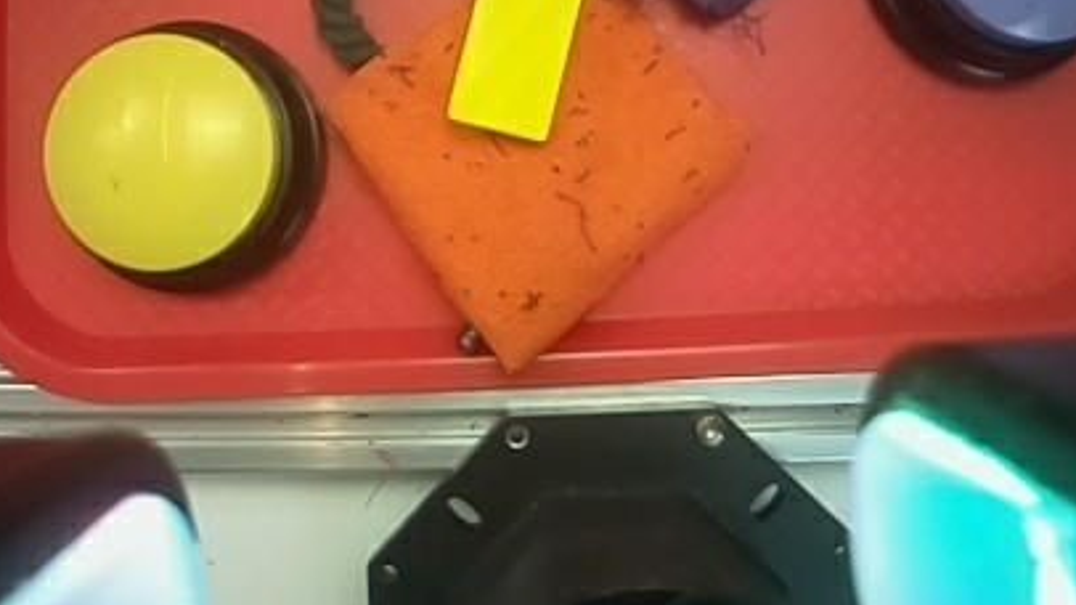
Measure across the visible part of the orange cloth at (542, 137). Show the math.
Actual size ≈ 10.3 cm
Opposite edges: (411, 244), (666, 37)
Apparent size = √((666 - 411)² + (244 - 37)²) = 328 px
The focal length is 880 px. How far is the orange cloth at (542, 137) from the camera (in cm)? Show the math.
Distance = focal length · actual size / apparent size = 880 · 10.3 / 328 = 27.6 cm
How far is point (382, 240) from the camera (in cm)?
28.6
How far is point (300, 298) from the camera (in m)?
0.285
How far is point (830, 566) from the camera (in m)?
0.258
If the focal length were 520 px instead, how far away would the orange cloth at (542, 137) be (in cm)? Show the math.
Distance = focal length · actual size / apparent size = 520 · 10.3 / 328 = 16.3 cm
